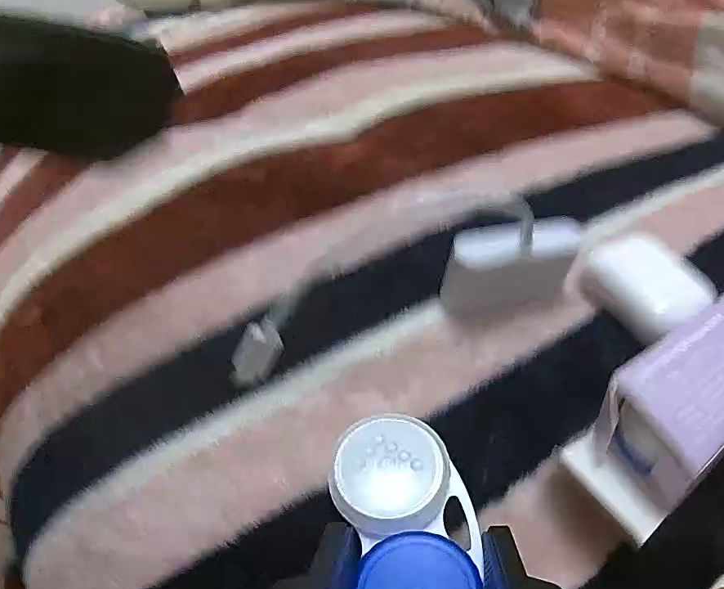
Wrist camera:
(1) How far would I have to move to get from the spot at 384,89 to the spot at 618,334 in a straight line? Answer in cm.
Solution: Approximately 22.6 centimeters
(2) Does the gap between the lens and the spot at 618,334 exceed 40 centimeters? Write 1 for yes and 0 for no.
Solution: 0
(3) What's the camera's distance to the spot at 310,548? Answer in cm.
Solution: Approximately 12.1 centimeters
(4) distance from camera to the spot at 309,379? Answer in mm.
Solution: Approximately 159 millimeters
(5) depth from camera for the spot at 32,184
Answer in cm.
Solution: Approximately 29.0 centimeters
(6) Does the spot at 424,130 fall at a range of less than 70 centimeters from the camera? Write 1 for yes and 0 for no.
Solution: 1
